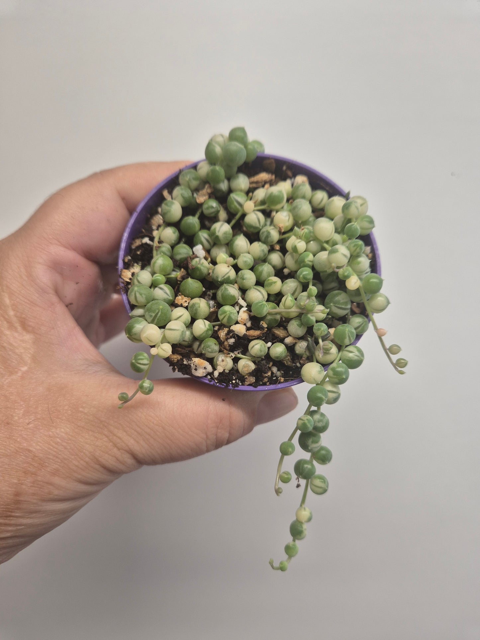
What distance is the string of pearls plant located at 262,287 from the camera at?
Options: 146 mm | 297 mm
146 mm
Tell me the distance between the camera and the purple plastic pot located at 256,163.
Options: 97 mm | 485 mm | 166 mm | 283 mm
166 mm
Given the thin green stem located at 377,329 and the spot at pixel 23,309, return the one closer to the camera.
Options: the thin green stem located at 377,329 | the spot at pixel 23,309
the thin green stem located at 377,329
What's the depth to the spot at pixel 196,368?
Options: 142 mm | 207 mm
142 mm
